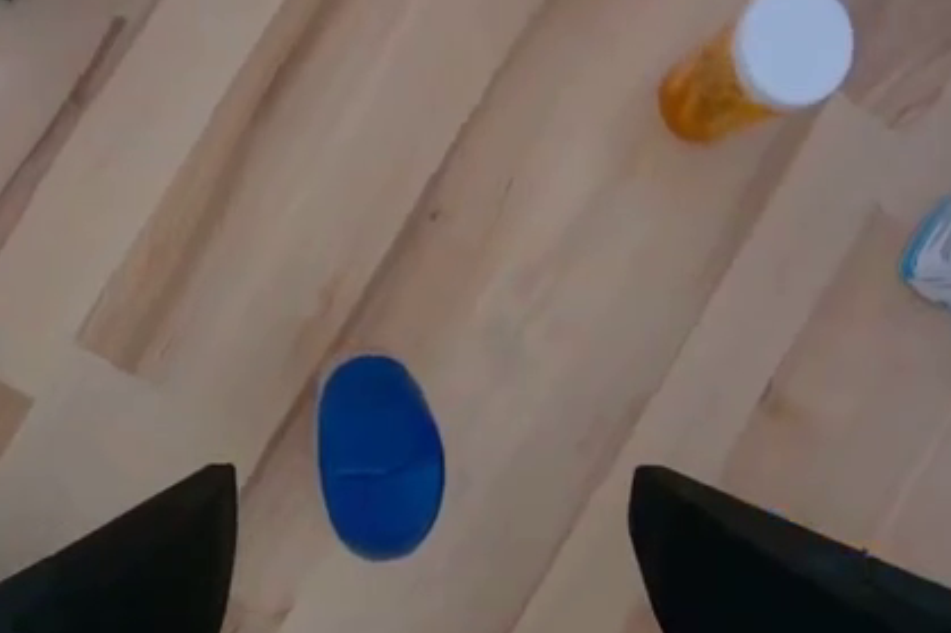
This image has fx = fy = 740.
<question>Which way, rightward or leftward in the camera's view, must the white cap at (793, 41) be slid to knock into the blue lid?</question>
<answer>leftward</answer>
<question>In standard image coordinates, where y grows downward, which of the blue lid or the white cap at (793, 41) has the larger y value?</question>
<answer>the blue lid</answer>
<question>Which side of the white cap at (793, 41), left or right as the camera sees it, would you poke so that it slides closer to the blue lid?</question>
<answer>right</answer>
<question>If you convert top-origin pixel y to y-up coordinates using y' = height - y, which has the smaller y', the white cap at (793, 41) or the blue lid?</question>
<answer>the blue lid</answer>
